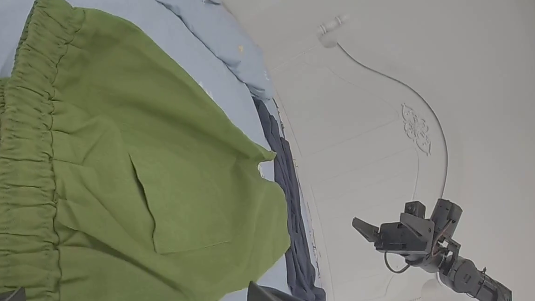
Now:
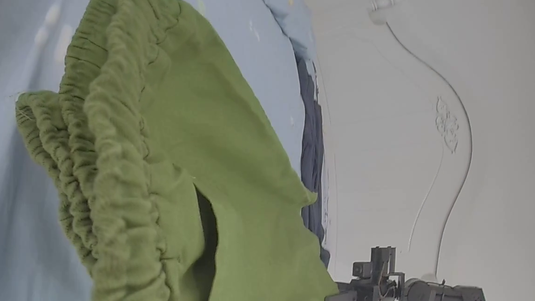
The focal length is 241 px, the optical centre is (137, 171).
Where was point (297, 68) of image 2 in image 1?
[257, 112]
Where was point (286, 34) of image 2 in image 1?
[242, 81]
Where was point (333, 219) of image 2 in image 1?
[323, 252]
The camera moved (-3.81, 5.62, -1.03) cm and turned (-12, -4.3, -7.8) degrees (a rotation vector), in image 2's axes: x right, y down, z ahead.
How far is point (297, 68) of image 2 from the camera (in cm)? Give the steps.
In image 1: (257, 112)
Lens distortion: too large to triangulate
Depth by eye ≈ 65.3 cm
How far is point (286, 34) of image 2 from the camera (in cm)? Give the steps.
In image 1: (242, 81)
Lens distortion: too large to triangulate
Depth by eye ≈ 63.5 cm
